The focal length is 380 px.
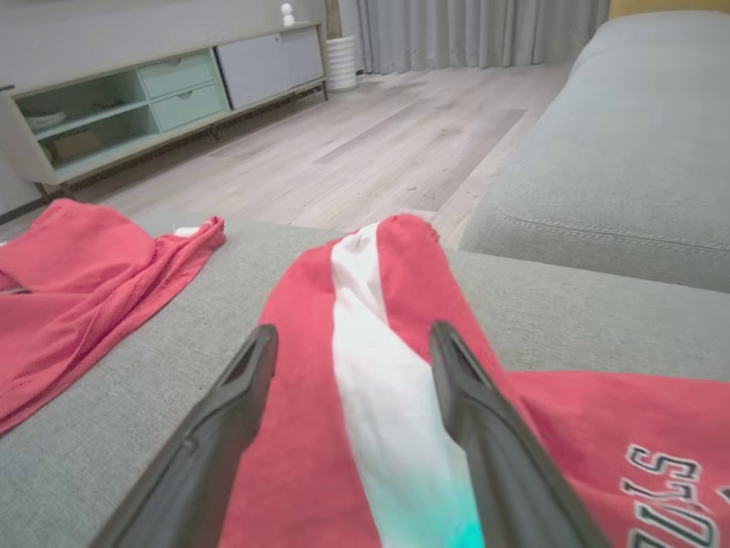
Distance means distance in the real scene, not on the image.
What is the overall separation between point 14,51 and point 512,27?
311.5 cm

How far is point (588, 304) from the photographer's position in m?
0.23

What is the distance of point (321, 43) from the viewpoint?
8.772ft

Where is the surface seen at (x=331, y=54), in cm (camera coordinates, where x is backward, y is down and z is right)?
(-291.7, -163.9, -25.7)

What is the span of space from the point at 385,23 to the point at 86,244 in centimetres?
376.1

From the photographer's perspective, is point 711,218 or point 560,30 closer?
point 711,218

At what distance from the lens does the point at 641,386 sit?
0.512ft

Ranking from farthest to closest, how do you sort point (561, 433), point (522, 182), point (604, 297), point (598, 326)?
point (522, 182)
point (604, 297)
point (598, 326)
point (561, 433)

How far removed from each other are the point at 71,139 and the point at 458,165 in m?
1.74

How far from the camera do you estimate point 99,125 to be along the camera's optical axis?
70.91 inches

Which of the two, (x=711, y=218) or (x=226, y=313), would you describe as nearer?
(x=226, y=313)

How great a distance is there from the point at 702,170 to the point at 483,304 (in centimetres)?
33.7

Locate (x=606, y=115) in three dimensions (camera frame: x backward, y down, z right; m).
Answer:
(-0.578, -0.233, 0.355)

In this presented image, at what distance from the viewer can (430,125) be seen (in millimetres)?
1975

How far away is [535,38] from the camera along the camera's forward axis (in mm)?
2955

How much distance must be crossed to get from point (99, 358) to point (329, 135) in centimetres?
202.0

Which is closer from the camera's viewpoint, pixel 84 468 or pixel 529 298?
pixel 84 468

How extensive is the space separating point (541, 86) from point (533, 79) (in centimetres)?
22.3

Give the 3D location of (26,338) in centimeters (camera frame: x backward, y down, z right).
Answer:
(-24.4, 4.4, -23.8)

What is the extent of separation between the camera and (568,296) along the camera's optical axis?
0.24 m

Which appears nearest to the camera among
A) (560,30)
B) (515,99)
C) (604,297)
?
(604,297)

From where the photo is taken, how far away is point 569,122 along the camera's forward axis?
59.5cm

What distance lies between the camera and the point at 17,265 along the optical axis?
0.919 feet
